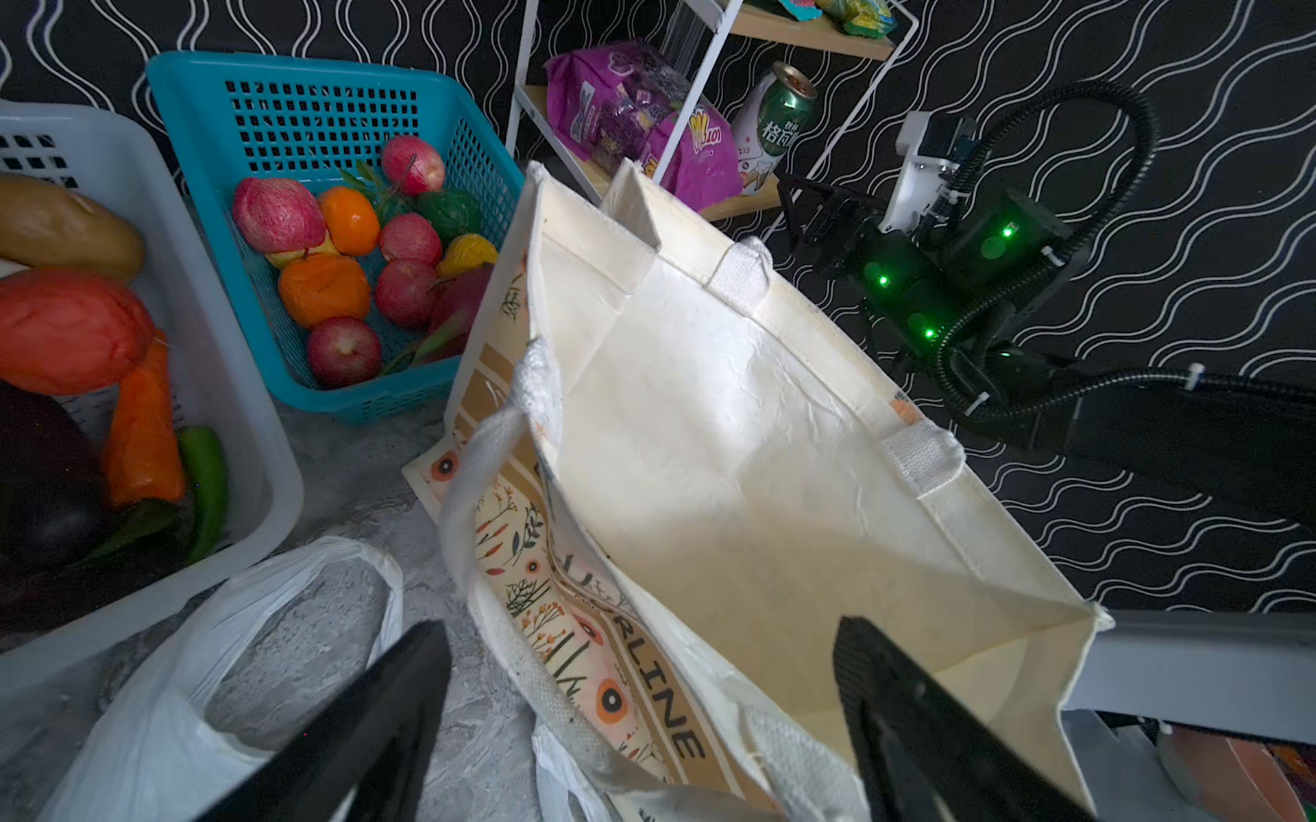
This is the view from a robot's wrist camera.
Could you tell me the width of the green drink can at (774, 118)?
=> approximately 0.062m
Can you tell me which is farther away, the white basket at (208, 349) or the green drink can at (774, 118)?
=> the green drink can
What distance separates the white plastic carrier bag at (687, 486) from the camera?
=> approximately 0.381m
